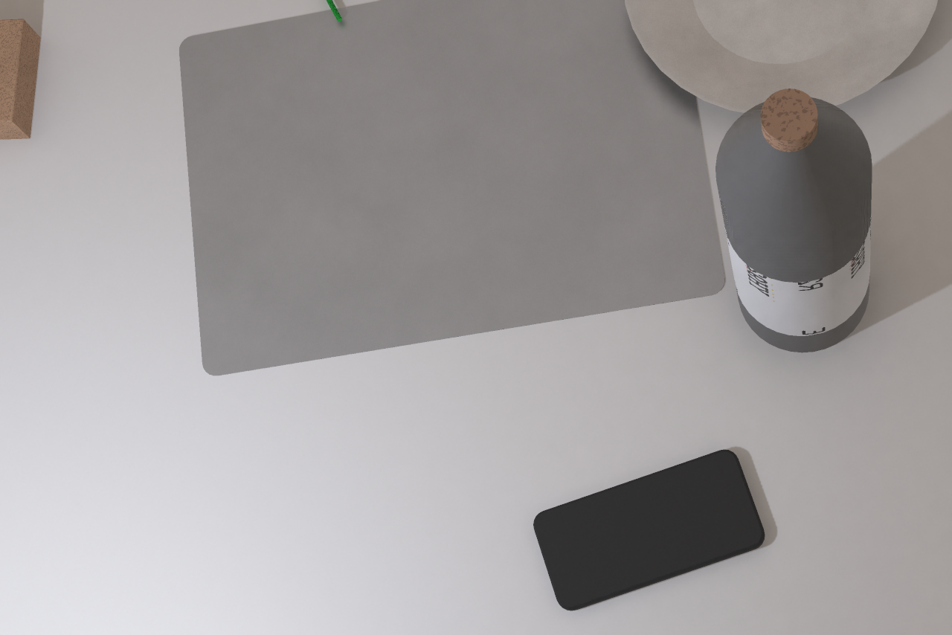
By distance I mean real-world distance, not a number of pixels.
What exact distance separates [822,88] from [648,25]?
13.0 cm

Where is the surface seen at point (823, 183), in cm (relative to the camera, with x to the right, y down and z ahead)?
(19.1, -7.4, 110.7)

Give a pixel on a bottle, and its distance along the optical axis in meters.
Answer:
[797, 219], 1.121 meters

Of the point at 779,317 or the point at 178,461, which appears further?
the point at 178,461

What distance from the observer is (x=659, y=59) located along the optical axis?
1.405 meters

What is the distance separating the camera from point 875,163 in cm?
138.1

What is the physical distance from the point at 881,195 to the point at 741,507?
237 millimetres

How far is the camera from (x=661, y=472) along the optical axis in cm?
133.7

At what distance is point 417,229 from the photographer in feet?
4.679

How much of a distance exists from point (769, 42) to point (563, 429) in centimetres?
31.0

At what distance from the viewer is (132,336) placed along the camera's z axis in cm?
144.2

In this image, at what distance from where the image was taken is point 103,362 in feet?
4.726

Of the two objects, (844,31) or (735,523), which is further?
(844,31)

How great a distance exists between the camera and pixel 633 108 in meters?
1.424

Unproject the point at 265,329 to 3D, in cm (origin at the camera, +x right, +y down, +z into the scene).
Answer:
(-14.8, 0.8, 142.5)

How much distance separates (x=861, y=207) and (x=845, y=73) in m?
0.272

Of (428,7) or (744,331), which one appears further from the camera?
(428,7)

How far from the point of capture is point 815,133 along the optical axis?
1079mm
